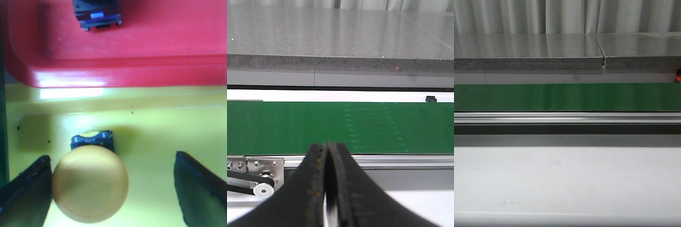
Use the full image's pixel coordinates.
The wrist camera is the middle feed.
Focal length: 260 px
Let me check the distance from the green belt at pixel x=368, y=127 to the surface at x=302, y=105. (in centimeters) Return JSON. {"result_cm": 13.0}
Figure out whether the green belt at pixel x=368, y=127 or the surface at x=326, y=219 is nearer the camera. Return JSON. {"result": "surface at x=326, y=219"}
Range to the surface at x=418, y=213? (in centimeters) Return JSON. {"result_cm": 38.1}
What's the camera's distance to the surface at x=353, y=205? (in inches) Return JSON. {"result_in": 2.8}
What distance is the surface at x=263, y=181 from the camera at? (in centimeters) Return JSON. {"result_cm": 35.1}
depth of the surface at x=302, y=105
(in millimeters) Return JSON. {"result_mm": 475}
